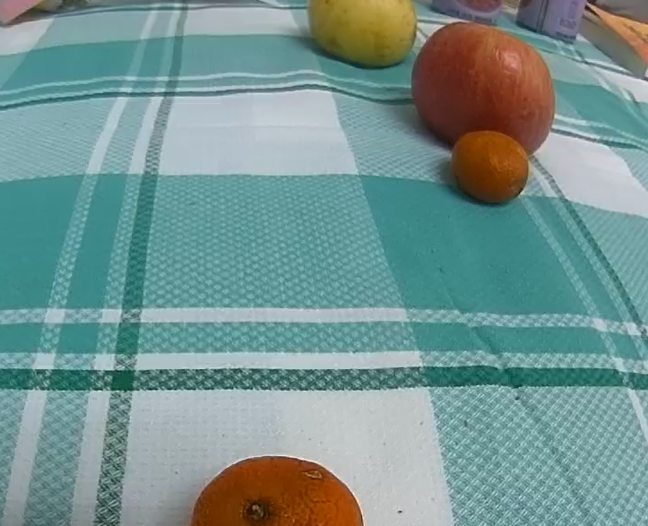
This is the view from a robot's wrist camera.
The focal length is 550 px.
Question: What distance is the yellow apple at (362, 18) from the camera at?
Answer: 29.6 cm.

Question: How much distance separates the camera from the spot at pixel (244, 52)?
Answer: 31.7 cm.

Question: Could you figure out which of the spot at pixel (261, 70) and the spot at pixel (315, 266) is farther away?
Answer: The spot at pixel (261, 70).

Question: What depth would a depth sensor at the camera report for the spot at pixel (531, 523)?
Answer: 11.7 cm.

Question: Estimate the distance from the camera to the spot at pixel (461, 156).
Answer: 21.3 cm.

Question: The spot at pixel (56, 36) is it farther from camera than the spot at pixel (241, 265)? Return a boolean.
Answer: True

